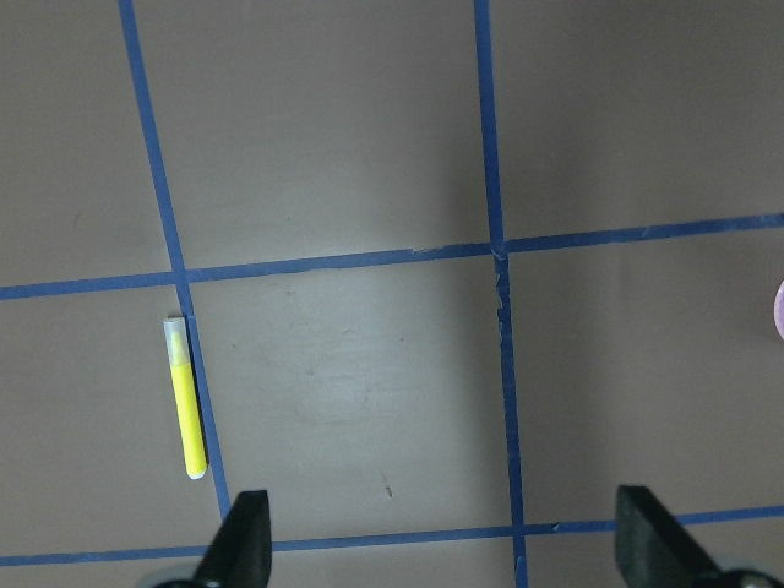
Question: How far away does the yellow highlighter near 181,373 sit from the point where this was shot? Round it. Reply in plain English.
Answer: That's 17 inches.

